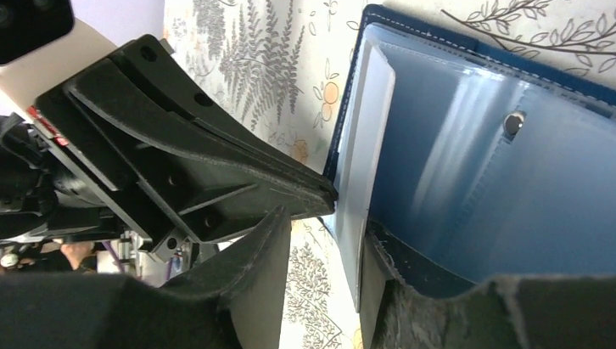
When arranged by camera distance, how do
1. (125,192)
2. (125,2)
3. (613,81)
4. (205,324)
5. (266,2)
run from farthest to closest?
(125,2), (266,2), (125,192), (613,81), (205,324)

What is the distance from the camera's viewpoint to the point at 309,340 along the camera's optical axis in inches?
8.18

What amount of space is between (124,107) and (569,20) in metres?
0.163

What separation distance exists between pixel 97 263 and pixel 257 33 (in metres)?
1.357

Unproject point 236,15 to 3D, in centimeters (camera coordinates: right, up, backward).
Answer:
(-5.8, 13.0, -29.9)

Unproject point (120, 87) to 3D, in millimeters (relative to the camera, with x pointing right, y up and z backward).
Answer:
(-82, 38, -163)

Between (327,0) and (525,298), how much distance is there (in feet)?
0.590

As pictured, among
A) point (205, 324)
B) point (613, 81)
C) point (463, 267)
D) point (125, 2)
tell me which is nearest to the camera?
point (205, 324)

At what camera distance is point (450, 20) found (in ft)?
0.392

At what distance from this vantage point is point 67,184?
220 millimetres

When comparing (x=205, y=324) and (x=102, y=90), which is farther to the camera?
(x=102, y=90)

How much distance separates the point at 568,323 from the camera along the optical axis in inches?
1.19

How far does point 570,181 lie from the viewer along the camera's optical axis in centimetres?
8.9

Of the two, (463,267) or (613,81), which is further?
(463,267)

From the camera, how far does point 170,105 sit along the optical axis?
17.4 cm

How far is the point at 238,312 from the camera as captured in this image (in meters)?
0.061

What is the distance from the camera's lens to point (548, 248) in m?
0.094

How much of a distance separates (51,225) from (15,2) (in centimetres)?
16.3

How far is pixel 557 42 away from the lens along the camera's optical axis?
0.299 ft

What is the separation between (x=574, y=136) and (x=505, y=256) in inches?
1.50

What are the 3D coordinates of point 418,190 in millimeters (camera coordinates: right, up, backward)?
(40, -6, -131)

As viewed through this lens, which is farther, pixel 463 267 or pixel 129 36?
pixel 129 36
